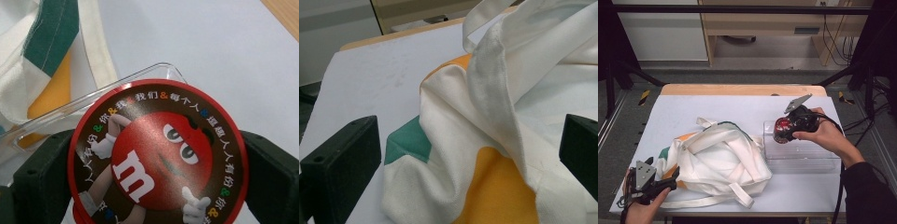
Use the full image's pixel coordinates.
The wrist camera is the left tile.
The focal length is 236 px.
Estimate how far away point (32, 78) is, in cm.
16.2
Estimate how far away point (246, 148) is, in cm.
8.4
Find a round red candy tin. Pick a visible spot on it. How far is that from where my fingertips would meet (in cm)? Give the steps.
Where the fingertips would meet: at (152, 143), depth ≈ 11.2 cm
Round red candy tin: at (157, 168), depth ≈ 8.1 cm
Ahead = object depth − fingertip depth = 8.1 − 11.2 = -3.1 cm
Right of the fingertips ≈ -0.1 cm
Down from the fingertips ≈ 0.7 cm
Straight-line distance = √(ahead² + right² + down²) = √((-3.1)² + (-0.1)² + 0.7²) = 3.2 cm
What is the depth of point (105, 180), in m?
0.081
